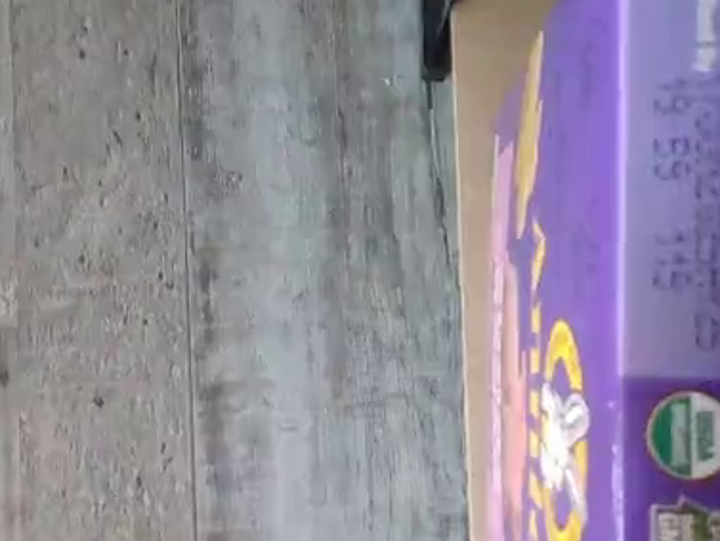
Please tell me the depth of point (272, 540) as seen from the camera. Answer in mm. About 399 millimeters.
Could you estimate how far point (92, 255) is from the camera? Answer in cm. About 40.2 centimeters.
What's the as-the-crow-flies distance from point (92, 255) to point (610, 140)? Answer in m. About 0.293 meters.
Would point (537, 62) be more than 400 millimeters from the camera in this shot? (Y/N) N.
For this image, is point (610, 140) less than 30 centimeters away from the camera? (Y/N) Y.
